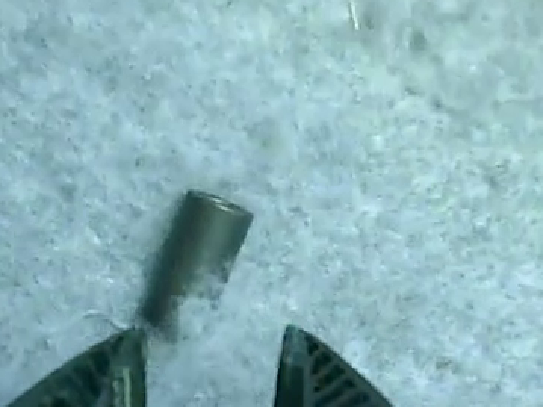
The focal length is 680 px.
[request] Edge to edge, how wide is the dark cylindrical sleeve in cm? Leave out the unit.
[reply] 1.9
